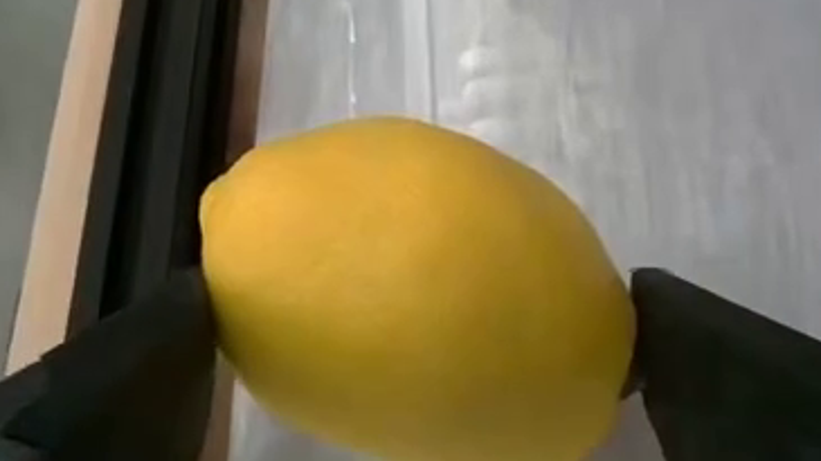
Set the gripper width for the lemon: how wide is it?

approx. 6.3 cm

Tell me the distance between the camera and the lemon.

approx. 9.1 cm

